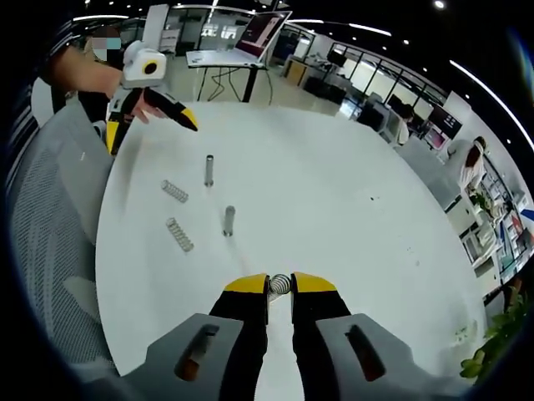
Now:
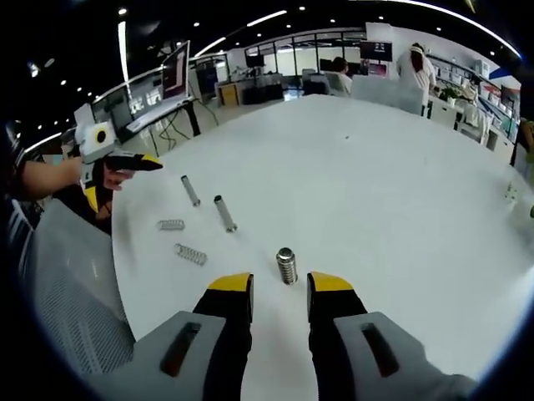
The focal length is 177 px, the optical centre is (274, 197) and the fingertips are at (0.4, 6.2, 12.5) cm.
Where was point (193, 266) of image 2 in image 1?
[177, 248]
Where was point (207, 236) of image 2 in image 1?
[203, 224]
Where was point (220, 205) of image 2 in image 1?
[229, 215]
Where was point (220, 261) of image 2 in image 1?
[204, 260]
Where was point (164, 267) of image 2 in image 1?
[150, 232]
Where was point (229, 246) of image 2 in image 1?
[217, 249]
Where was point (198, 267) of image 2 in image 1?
[182, 252]
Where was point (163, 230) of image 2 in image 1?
[165, 191]
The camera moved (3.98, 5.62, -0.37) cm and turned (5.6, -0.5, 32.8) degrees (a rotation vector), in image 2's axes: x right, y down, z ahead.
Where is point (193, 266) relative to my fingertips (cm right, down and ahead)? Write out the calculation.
In image 1: (177, 248)
Lens distortion: too large to triangulate
Depth by eye ~ 19.9 cm
Right of the camera ~ -10.5 cm
Down from the camera ~ 8.9 cm
Offset = (right, down, depth) - fingertips = (-10.5, 8.9, 19.9) - (0.4, 6.2, 12.5) = (-10.9, 2.7, 7.4) cm
Between the fingers? no
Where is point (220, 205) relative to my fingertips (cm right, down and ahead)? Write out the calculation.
In image 1: (229, 215)
Lens distortion: small
With the camera's turn undone = (229, 215) rotated by (-5.6, 0.5, -32.8) degrees = (252, 253)
Disparity in y = 253 - 205 = 48 px
Pixels from centre = 253 - 197 = 56 px
Depth = (focal length * move down - pixels from centre * move ahead) / disparity = (177 * 5.62 - 56 * (-0.37)) / 48 = (994.74 - (-20.72)) / 48 = 1015.46 / 48 = 21.2 cm
Right of the camera ~ -6.7 cm
Down from the camera ~ 1.0 cm
Offset = (right, down, depth) - fingertips = (-6.7, 1.0, 21.2) - (0.4, 6.2, 12.5) = (-7.1, -5.2, 8.7) cm
Between the fingers? no
